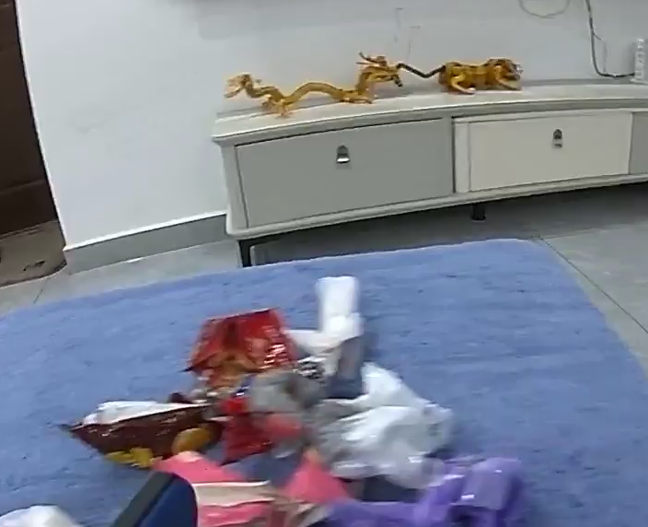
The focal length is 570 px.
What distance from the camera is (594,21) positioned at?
1.540 meters

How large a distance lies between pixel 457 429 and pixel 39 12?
5.634 ft

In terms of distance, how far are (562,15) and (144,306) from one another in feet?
5.286

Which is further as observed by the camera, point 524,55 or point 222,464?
point 524,55

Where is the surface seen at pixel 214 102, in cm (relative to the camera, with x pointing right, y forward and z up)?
(-33.0, 159.5, 46.7)

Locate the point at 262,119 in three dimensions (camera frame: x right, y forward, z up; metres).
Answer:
(-0.169, 1.452, 0.376)

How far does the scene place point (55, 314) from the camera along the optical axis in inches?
18.74

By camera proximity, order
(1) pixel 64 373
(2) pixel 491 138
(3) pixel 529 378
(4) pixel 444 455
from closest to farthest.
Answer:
(4) pixel 444 455 → (3) pixel 529 378 → (1) pixel 64 373 → (2) pixel 491 138

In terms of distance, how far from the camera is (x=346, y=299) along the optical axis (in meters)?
0.334

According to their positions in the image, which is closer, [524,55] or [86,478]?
[86,478]

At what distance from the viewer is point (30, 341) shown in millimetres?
444

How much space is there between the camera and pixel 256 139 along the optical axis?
1363mm

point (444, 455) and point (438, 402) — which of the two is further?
point (438, 402)

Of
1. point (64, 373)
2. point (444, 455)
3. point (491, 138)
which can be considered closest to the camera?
point (444, 455)

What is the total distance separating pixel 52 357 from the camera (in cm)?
41.1

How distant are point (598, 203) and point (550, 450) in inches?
54.47

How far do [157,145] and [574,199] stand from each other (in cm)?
122.9

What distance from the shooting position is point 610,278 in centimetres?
110.3

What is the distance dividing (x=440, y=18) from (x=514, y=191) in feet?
1.836

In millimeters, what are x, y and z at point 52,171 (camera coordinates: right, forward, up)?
(-876, 1647, 299)

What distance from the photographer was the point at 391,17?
4.986 feet

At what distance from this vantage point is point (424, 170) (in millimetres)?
1442

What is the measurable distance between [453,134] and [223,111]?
67.2 centimetres
